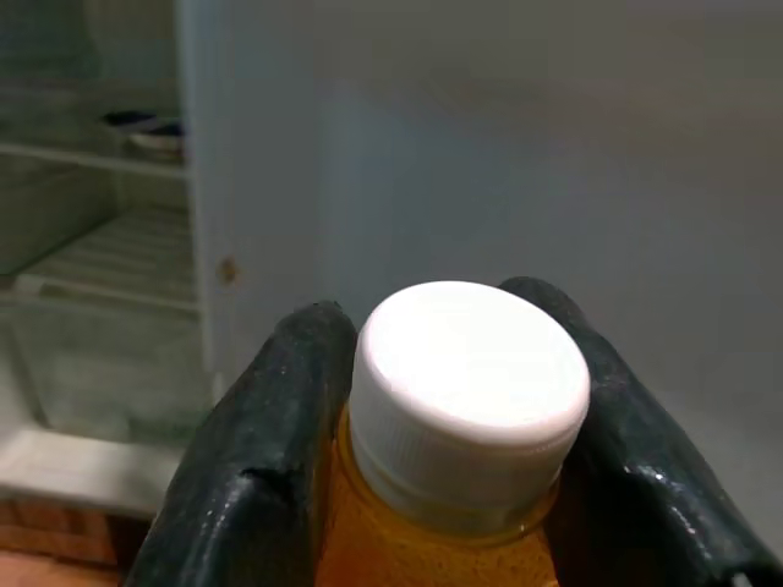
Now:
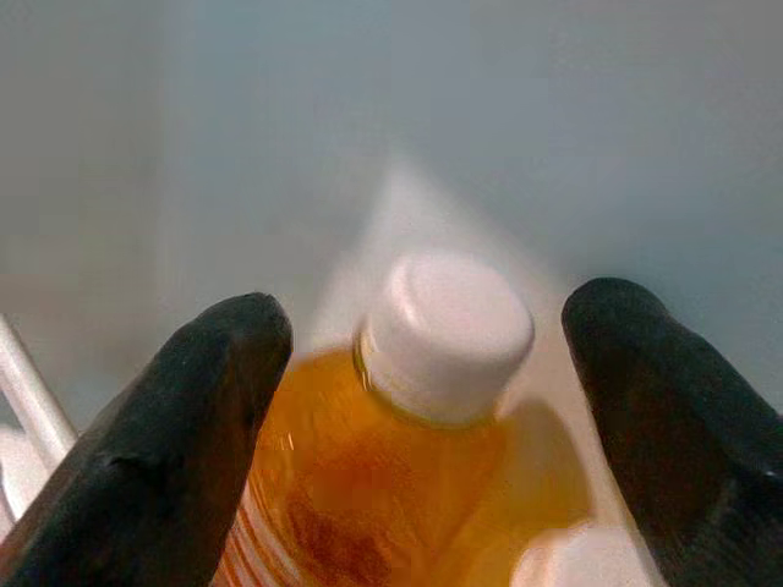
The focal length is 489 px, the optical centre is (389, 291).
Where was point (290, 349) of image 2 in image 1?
on the gripper
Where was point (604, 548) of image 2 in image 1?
out of view
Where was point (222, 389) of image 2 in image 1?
on the gripper
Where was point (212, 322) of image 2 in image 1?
on the gripper
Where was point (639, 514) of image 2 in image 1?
on the gripper
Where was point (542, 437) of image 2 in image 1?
out of view
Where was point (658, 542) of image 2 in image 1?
on the gripper
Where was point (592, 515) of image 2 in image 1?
out of view
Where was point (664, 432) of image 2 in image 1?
on the gripper
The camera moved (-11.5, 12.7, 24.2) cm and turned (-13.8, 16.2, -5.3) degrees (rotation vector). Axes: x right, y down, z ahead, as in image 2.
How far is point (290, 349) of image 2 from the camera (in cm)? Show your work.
Same point in image 1: it moves with the camera, so can't triangulate
Depth ≈ 8.9 cm
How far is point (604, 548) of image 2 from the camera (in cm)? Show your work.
Same point in image 1: out of view, so can't triangulate
Depth ≈ 8.8 cm
